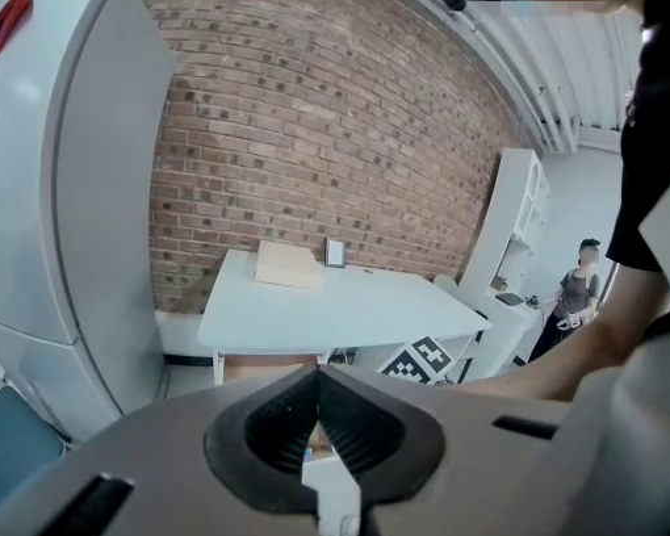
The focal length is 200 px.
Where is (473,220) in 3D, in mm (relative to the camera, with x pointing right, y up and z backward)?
(1123, 383, -1436)

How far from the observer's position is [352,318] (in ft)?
1.960

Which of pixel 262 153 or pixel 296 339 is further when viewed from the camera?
pixel 262 153

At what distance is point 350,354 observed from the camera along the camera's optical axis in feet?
4.090

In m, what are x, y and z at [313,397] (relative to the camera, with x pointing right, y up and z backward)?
(-0.010, -0.069, -0.094)

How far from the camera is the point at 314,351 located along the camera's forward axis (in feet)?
1.607

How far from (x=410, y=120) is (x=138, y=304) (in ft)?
5.099

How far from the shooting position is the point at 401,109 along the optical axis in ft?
2.846

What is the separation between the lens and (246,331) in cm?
40.1

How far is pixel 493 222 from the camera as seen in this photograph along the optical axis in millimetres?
1335

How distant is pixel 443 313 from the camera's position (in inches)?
33.24

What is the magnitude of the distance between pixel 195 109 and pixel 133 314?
0.834 meters

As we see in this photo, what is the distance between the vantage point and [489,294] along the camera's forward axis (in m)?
1.335

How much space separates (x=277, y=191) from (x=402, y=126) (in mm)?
746

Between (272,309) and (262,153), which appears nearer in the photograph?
(272,309)

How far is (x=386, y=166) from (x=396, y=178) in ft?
0.287

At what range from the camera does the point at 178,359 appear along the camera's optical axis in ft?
2.835

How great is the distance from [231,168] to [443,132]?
1215 millimetres

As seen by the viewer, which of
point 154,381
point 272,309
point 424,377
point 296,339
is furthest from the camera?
point 154,381

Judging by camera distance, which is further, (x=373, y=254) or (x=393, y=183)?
(x=373, y=254)

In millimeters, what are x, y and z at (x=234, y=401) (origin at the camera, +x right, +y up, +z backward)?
(-37, -52, -62)

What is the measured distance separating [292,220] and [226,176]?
0.346 m

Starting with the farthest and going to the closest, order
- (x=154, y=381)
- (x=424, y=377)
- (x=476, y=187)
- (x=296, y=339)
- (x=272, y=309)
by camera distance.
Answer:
(x=476, y=187)
(x=154, y=381)
(x=272, y=309)
(x=296, y=339)
(x=424, y=377)
